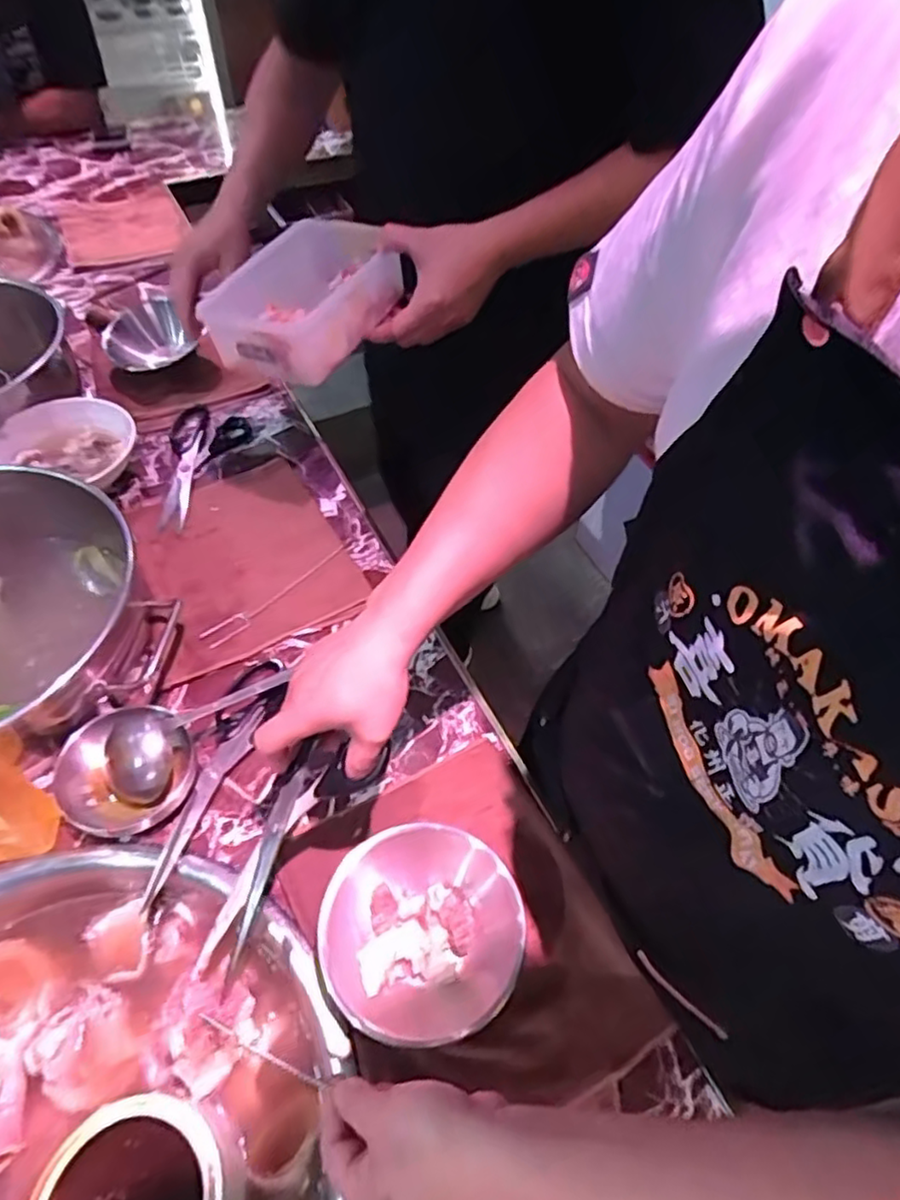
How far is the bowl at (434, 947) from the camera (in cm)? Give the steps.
Endpoints: (421, 821), (421, 1048)
Actual size ≈ 17.6 cm
Apparent size = 1048 - 821 = 227 px
Focal length ≈ 670 px
Depth = focal length · actual size / apparent size = 670 · 17.6 / 227 = 51.9 cm
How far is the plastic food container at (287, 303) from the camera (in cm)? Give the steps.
Endpoints: (222, 363), (380, 229)
Actual size ≈ 21.5 cm
Apparent size = √((380 - 222)² + (363 - 229)²) = 207 px
Depth = focal length · actual size / apparent size = 670 · 21.5 / 207 = 69.6 cm
